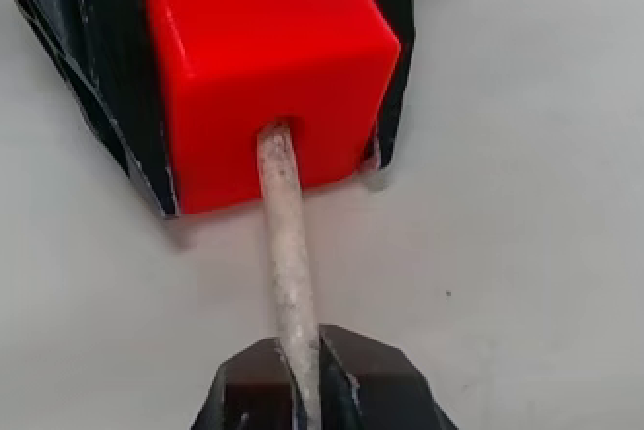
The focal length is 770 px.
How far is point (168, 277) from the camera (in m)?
0.11
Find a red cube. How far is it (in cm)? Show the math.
Position in the image: (269, 26)
Endpoints: (159, 69), (389, 30)
Span in the image = sqrt((389 - 159)^2 + (69 - 30)^2) = 233 px
Real span ≈ 3.0 cm
Distance from the camera = focal length * real span / span in the image = 770 * 3.0 / 233 = 9.9 cm
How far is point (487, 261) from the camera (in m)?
0.11
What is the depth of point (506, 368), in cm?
10.6
